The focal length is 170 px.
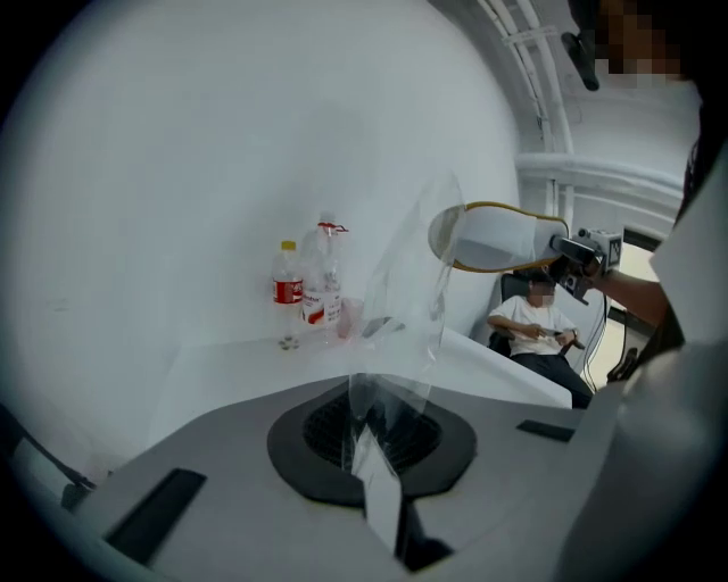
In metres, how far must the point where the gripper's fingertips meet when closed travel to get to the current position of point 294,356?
0.319

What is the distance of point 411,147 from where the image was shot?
0.441 metres

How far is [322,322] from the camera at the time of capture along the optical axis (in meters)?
0.369

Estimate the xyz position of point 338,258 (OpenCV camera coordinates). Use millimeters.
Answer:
(-67, -81, 421)

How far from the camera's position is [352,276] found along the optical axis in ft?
1.541

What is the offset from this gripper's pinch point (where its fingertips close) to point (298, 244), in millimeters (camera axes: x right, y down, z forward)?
(-155, -155, 248)

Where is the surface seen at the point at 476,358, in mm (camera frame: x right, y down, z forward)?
(321, 198, 429)

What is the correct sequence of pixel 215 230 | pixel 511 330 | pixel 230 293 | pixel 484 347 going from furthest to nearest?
pixel 511 330 → pixel 484 347 → pixel 230 293 → pixel 215 230

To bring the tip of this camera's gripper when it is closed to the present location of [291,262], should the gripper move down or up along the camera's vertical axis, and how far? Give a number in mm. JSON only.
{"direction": "up", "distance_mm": 114}

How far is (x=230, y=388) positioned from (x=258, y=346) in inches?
5.23

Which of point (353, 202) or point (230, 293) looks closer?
point (230, 293)

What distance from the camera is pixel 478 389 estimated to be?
31.5 centimetres

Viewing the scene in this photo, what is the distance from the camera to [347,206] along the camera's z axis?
0.397 metres

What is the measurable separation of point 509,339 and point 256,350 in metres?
1.413

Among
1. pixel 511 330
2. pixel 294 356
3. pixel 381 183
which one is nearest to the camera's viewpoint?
pixel 294 356

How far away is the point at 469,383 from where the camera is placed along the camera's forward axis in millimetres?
333

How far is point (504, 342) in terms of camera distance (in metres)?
1.034

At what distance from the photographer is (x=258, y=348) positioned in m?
0.354

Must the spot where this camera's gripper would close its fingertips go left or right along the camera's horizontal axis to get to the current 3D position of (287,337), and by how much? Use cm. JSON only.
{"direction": "left", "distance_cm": 19.7}

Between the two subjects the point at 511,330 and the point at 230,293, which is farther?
the point at 511,330

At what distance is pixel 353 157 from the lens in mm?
361

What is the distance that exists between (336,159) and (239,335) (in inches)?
18.60

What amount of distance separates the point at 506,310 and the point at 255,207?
1524 millimetres

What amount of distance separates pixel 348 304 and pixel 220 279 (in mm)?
312

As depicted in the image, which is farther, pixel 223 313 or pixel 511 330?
pixel 511 330

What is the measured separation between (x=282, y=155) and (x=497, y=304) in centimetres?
177.2

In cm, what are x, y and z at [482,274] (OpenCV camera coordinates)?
(81.0, -11.2, 104.6)
